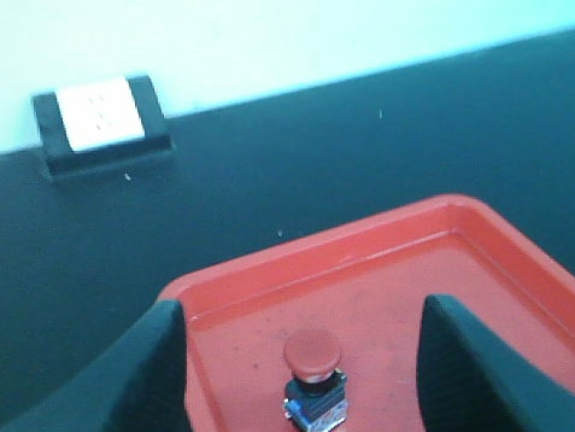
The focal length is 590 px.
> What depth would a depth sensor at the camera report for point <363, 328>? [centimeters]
50.5 cm
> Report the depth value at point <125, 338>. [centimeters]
10.0 cm
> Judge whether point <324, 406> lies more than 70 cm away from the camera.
No
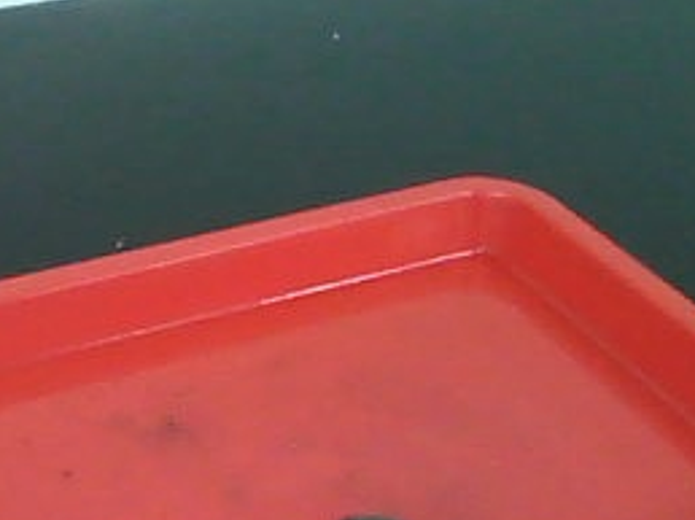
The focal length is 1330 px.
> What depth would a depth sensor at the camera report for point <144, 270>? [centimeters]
57.7 cm
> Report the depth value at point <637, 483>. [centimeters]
53.5 cm
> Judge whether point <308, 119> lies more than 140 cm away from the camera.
No
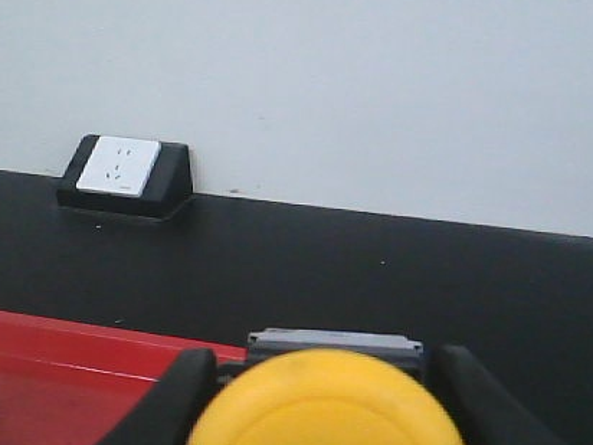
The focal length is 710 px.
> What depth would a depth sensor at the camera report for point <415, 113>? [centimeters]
83.4 cm
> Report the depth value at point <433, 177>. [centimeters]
86.1 cm
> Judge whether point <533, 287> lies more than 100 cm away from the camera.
No
